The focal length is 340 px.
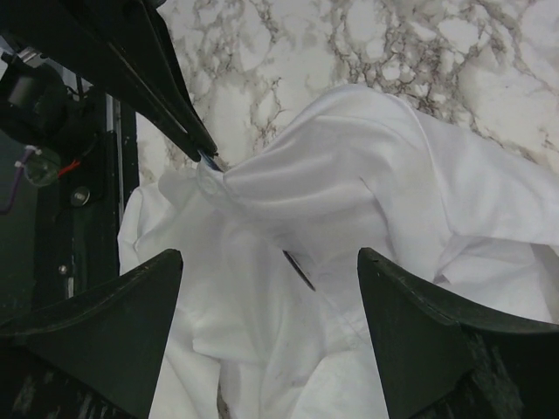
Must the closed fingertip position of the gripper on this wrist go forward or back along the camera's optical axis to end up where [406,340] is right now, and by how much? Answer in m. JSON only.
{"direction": "back", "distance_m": 0.058}

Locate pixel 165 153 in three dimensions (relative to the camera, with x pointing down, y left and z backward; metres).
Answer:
(-0.080, 0.160, -0.471)

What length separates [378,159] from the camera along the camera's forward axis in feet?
0.784

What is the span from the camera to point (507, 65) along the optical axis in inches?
15.78

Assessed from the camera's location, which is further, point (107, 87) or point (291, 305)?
point (291, 305)

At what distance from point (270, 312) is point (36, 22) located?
28.6 centimetres

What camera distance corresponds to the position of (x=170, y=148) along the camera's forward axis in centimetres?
47.1

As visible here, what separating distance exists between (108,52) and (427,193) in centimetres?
21.9

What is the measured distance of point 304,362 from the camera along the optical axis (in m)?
0.319

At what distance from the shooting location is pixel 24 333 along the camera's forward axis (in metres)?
0.063

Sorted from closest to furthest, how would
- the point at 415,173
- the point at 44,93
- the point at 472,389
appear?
the point at 472,389, the point at 415,173, the point at 44,93

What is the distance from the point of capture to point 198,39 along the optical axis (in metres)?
0.525

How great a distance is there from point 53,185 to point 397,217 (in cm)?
48.5

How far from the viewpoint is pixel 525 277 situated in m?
0.308

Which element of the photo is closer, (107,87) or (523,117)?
(107,87)

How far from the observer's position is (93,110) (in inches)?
20.38

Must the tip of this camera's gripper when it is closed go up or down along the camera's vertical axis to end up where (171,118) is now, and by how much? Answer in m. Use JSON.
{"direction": "up", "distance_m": 0.064}

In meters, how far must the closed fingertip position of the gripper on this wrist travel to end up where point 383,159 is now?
0.130

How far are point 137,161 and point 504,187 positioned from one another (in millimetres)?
439

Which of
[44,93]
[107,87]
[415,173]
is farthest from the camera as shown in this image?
[44,93]

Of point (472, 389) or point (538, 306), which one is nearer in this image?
point (472, 389)

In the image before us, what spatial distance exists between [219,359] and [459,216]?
25.6cm

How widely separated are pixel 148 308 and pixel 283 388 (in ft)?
0.817

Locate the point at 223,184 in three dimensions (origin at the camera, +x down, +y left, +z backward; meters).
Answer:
(-0.014, 0.032, -0.185)

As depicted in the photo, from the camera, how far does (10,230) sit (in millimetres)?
488

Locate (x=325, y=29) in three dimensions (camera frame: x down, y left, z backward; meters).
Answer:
(-0.255, -0.061, -0.477)

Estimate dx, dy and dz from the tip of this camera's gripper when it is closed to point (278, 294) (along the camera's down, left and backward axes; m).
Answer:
(0.063, -0.002, -0.190)
